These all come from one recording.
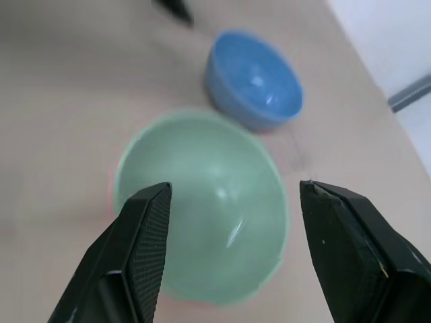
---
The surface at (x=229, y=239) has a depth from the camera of 22.5 centimetres.
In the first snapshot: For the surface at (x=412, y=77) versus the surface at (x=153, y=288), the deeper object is the surface at (x=412, y=77).
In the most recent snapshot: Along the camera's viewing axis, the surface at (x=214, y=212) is 23.2 centimetres out.
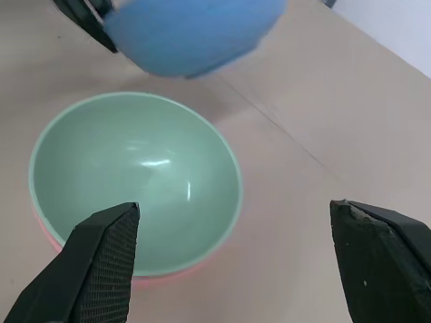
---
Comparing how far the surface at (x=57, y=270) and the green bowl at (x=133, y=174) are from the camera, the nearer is the surface at (x=57, y=270).
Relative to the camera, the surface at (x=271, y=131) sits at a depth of 41.2 centimetres.
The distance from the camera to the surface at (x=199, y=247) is 23.0 centimetres.
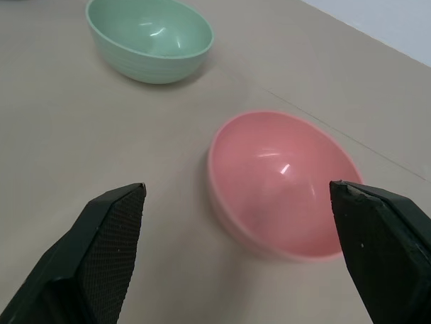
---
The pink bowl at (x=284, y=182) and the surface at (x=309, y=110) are 15.1 centimetres apart.
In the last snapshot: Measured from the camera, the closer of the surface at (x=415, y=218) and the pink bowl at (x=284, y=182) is the surface at (x=415, y=218).
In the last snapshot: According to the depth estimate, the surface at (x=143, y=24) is 33.0 centimetres from the camera.
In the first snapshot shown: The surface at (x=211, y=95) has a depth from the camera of 32.4 centimetres.
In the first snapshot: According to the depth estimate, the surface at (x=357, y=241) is 6.3 centimetres from the camera.
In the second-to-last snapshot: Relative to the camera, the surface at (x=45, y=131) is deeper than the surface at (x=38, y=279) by 15.1 centimetres.
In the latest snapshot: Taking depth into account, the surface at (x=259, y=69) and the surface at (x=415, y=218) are 35.5 centimetres apart.
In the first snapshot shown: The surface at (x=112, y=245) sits 6.4 centimetres from the camera.
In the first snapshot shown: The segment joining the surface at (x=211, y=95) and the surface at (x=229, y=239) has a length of 17.7 centimetres.
